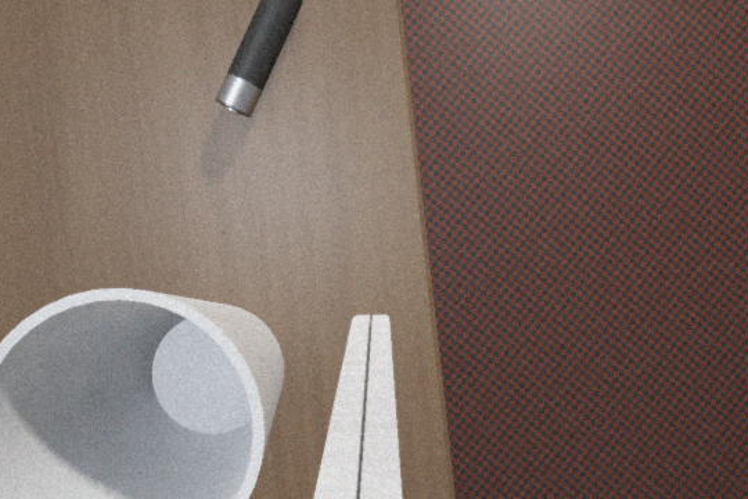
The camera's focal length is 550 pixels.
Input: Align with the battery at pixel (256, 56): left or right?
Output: left
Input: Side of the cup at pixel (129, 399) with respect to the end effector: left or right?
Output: left
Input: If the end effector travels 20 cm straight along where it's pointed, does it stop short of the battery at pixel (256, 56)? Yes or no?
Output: no
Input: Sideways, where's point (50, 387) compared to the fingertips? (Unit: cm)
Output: 10.0 cm to the left
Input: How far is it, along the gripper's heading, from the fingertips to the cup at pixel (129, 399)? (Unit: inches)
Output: 1.3 in
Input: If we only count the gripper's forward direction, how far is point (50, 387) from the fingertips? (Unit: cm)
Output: 1.7 cm
